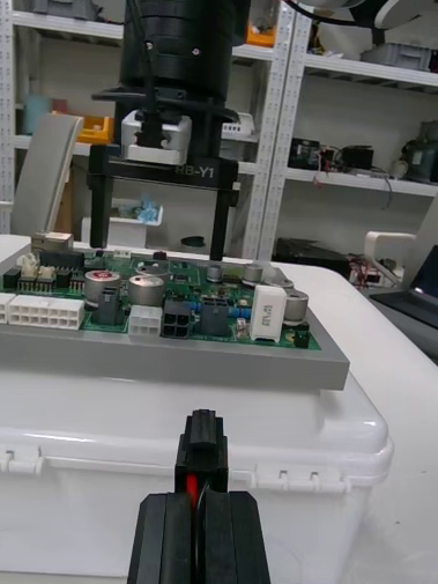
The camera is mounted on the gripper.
Depth difference? the point at (110, 568) vs. the black plug located at (202, 453).
=> The range offset of the point at (110, 568) beyond the black plug located at (202, 453) is 0.13 m.
From the camera, how far is the point at (101, 117)?
=> The point at (101, 117) is at a depth of 2.96 m.
Estimate the distance between the camera and the point at (26, 51).
=> The point at (26, 51) has a depth from the camera of 2.63 m.
What is the distance between the camera and the point at (98, 342)?
=> From the lens, the point at (98, 342) is about 0.20 m away.
Work out how far the point at (79, 60) is from the camera's viewpoint.
=> Looking through the camera, the point at (79, 60) is about 2.85 m away.
